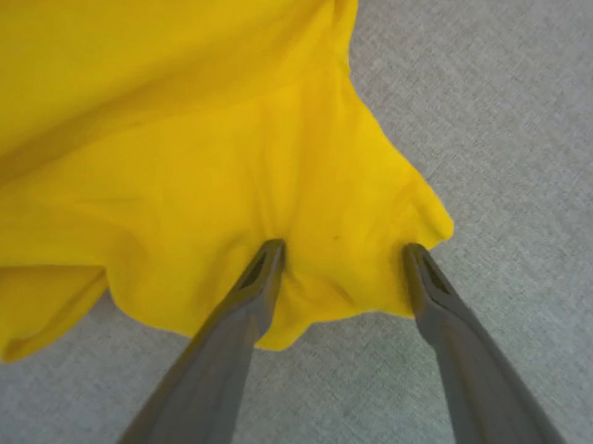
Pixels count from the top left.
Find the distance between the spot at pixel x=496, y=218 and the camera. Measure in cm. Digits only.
10.6
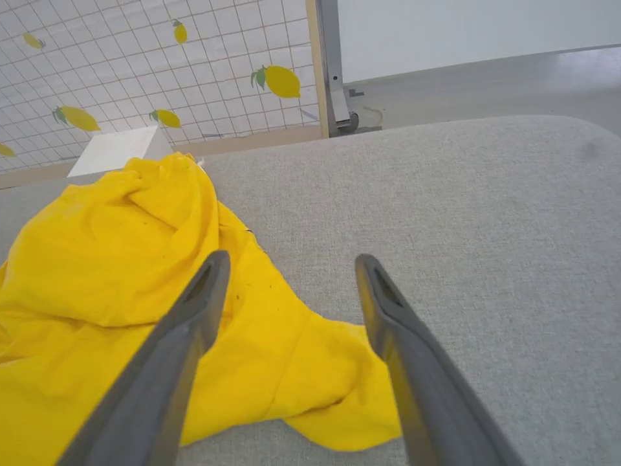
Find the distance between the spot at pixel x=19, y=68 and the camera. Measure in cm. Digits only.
70.9
